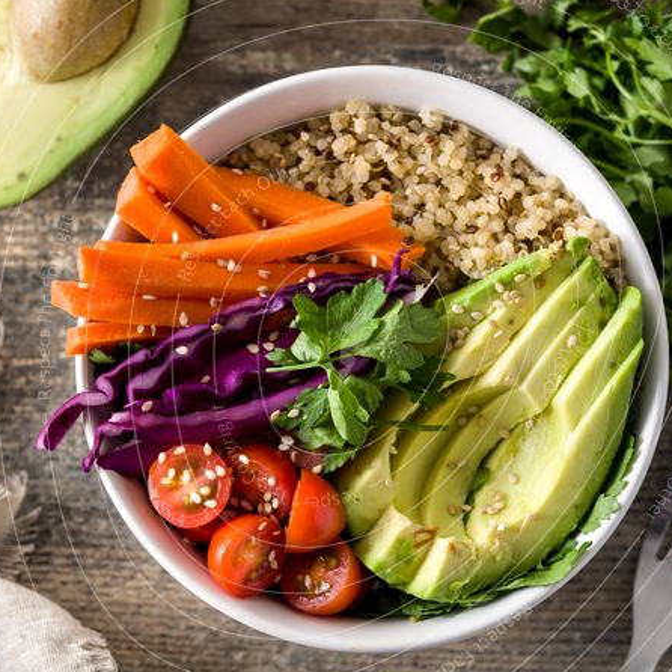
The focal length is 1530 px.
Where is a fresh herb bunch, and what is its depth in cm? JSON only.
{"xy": [347, 342], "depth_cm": 41.5}
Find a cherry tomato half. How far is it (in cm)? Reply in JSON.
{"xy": [189, 485], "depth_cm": 42.0}
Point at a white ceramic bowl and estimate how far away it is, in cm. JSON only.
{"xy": [541, 157], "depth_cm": 44.1}
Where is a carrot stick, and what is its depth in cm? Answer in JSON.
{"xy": [190, 273], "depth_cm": 42.4}
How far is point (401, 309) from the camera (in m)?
0.414
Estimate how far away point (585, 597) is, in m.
0.471
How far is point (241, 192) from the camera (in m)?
0.434
